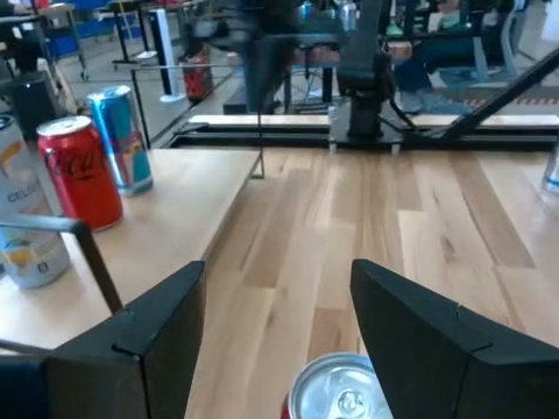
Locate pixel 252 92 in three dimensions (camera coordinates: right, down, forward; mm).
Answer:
(-31, -131, 422)

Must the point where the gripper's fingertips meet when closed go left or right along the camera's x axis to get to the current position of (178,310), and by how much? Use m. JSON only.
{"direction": "left", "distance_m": 0.021}

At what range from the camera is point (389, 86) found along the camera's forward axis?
0.65 meters

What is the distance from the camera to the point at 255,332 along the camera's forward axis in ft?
1.16

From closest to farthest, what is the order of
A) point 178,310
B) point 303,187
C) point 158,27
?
point 178,310 → point 303,187 → point 158,27

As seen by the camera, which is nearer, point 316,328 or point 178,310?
point 178,310

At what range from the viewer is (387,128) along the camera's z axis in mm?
715

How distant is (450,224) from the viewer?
0.49 meters

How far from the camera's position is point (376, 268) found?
0.10 meters

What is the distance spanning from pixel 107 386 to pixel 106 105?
0.46 meters

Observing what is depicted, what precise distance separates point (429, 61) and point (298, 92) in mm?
1305

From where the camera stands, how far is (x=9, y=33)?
3496mm

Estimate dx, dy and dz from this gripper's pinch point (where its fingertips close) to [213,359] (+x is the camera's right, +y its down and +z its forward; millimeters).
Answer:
(-59, 112, 219)

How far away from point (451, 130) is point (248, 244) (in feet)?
1.40

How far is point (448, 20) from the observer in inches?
71.40

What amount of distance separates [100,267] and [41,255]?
0.17 m

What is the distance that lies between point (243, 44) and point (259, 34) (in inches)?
0.77

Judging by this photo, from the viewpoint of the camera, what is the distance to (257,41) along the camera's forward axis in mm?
392

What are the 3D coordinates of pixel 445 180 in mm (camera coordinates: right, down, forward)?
(246, -42, 583)

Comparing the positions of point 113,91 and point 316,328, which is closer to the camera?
point 316,328

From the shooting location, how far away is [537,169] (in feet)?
1.97

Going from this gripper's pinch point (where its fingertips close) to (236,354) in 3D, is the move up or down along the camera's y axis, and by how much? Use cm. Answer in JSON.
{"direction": "down", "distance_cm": 10.9}

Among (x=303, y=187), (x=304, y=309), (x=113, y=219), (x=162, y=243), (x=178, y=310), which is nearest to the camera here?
(x=178, y=310)

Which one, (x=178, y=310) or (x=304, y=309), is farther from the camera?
(x=304, y=309)

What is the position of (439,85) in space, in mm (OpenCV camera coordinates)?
(875, -682, 2150)

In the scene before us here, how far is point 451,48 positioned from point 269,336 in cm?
196.0

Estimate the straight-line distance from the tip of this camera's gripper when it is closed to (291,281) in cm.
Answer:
30.7
